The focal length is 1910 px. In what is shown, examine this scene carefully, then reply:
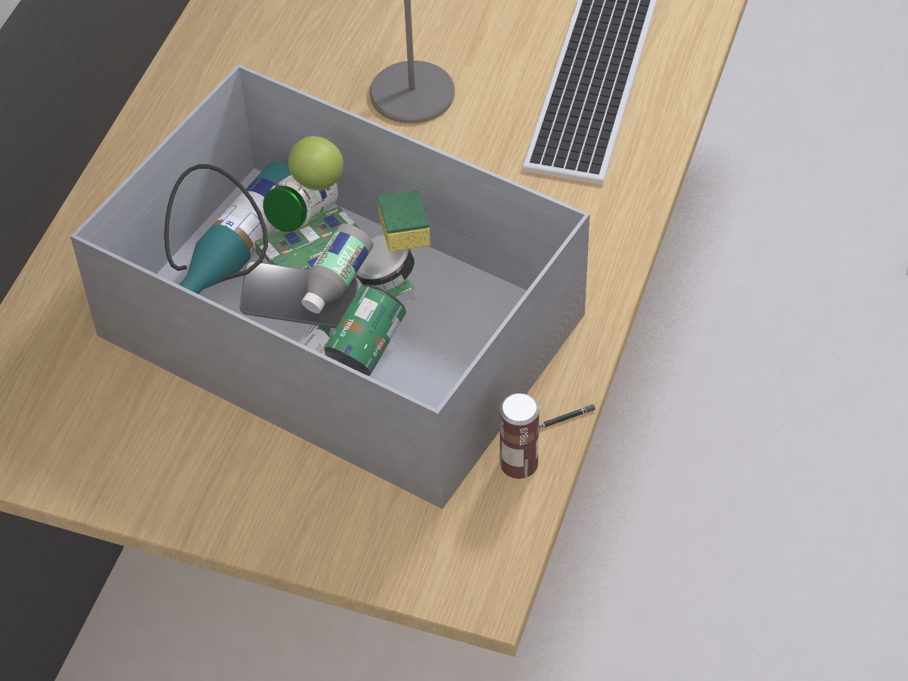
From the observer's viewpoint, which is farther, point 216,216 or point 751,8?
point 751,8

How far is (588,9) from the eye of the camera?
3.209 m

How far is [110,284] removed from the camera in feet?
8.784

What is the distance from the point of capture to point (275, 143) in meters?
2.933

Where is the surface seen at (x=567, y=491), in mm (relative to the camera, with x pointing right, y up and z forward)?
(156, -208, 2621)

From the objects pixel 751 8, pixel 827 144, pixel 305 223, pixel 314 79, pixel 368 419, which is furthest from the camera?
pixel 751 8

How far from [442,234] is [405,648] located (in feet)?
3.030

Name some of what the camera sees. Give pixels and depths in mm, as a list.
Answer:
- bottle (233,234): 2830 mm

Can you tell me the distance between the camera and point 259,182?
9.488 ft

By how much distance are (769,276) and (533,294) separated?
1.503 m

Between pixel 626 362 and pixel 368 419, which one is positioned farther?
pixel 626 362

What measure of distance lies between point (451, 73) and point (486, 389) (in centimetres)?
77.3

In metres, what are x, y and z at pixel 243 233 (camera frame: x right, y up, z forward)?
(-0.314, 0.159, 2.837)

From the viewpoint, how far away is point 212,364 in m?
2.678

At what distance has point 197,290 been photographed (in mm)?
2803

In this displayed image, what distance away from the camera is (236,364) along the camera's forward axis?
2.639 metres

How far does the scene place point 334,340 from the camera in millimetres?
2611

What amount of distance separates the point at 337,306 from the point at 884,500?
140.5 centimetres
